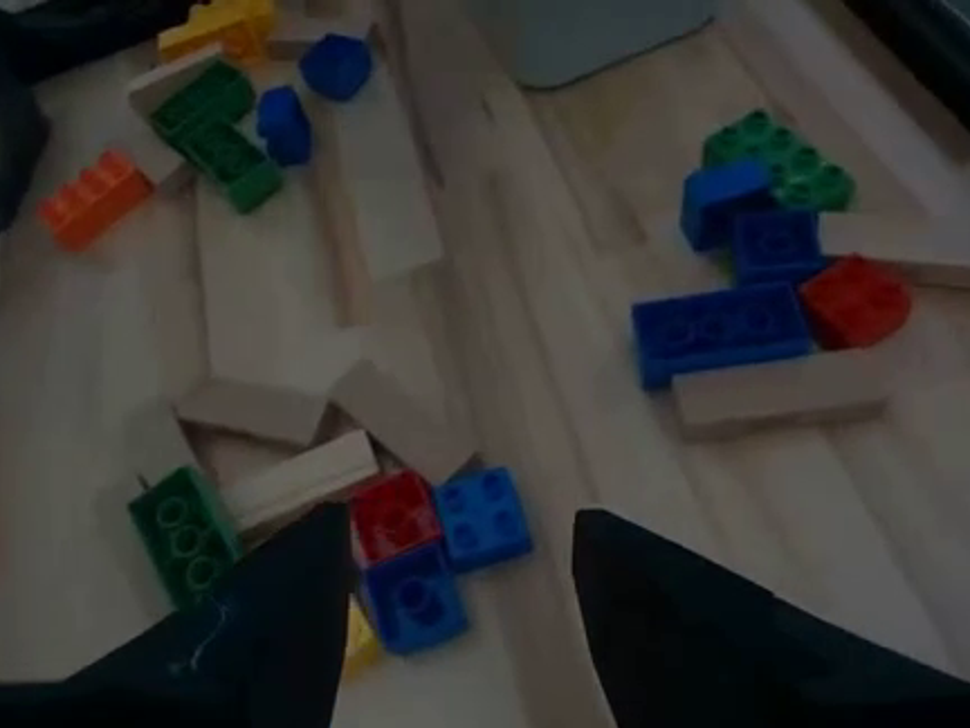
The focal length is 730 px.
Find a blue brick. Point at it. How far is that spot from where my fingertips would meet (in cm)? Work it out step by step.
Where the fingertips would meet: at (472, 533), depth ≈ 10.9 cm
Blue brick: at (412, 594), depth ≈ 27.8 cm
Ahead = object depth − fingertip depth = 27.8 − 10.9 = 16.9 cm
Right of the fingertips ≈ -0.7 cm
Down from the fingertips ≈ 5.2 cm
Total distance = √(ahead² + right² + down²) = √(16.9² + (-0.7)² + 5.2²) = 17.7 cm
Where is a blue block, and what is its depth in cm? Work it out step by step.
Location: (733, 326)
Opposite edges: (635, 348), (802, 315)
Span in the image = √((802 − 635)² + (348 − 315)²) = 170 px
Actual span ≈ 6.7 cm
Distance = focal length × actual span ÷ span in the image = 730 × 6.7 ÷ 170 = 28.8 cm
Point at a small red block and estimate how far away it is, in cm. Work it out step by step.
Location: (856, 299)
Opposite edges: (813, 332), (895, 277)
Span in the image = √((895 − 813)² + (332 − 277)²) = 99 px
Actual span ≈ 3.8 cm
Distance = focal length × actual span ÷ span in the image = 730 × 3.8 ÷ 99 = 28.0 cm
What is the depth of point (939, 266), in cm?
29.9
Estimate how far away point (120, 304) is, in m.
0.423
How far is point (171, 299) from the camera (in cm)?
41.4
